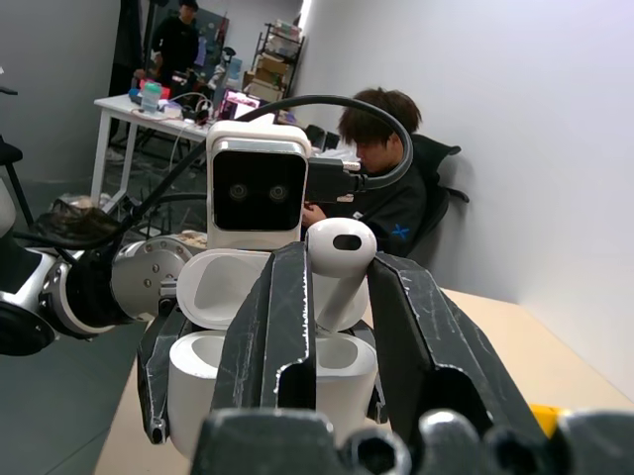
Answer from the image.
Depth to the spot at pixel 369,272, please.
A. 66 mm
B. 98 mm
B.
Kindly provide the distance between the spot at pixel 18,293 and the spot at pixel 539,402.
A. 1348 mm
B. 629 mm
B.
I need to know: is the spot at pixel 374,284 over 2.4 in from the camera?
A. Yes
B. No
A.
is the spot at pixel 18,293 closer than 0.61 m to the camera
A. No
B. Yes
B.
